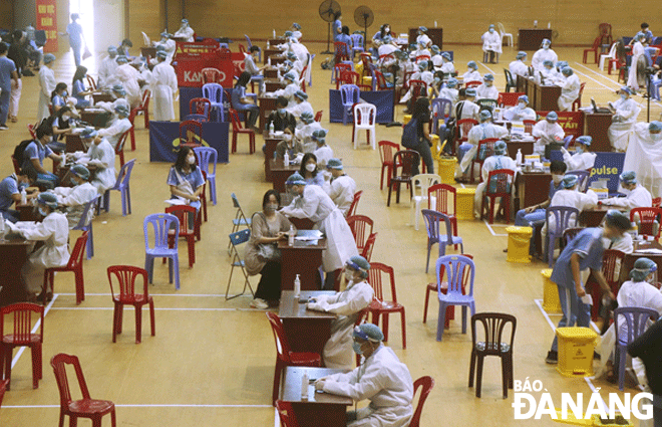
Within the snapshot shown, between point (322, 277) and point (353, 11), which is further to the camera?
point (353, 11)

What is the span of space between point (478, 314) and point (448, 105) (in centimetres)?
1206

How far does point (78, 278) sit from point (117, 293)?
63cm

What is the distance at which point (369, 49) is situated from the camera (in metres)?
34.7

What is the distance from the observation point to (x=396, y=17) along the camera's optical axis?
37625 millimetres

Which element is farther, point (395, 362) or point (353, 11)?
point (353, 11)

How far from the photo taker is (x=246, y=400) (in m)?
8.89

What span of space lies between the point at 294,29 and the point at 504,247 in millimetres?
21309

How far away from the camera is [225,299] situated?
1156 centimetres

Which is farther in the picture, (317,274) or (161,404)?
(317,274)

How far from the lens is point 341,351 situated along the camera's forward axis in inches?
349

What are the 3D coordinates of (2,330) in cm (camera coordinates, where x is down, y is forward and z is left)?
(120, 897, 340)

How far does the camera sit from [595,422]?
755 centimetres

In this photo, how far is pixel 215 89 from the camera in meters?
21.1

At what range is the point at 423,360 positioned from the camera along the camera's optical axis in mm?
9883

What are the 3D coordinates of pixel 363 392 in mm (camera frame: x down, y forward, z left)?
(1449, 7039, -265)

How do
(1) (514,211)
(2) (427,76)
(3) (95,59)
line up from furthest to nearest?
(3) (95,59), (2) (427,76), (1) (514,211)

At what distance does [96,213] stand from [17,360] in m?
5.73

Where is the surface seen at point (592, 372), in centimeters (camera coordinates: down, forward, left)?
(174, 952, -287)

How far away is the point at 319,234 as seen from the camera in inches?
433

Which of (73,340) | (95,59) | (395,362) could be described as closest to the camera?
(395,362)

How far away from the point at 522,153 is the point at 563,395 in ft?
27.1

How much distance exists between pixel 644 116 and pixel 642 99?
2.40 m
